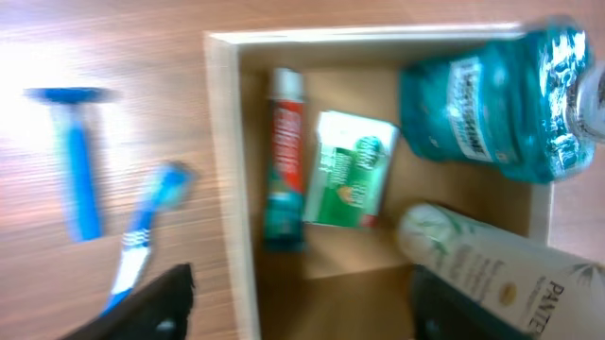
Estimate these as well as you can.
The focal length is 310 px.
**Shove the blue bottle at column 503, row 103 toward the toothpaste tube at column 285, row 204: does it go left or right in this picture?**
left

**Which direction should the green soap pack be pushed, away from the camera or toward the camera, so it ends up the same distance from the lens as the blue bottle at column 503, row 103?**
toward the camera

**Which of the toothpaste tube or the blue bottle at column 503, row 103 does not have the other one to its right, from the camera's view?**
the blue bottle

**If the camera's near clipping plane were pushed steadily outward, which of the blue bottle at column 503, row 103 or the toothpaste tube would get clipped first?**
the blue bottle

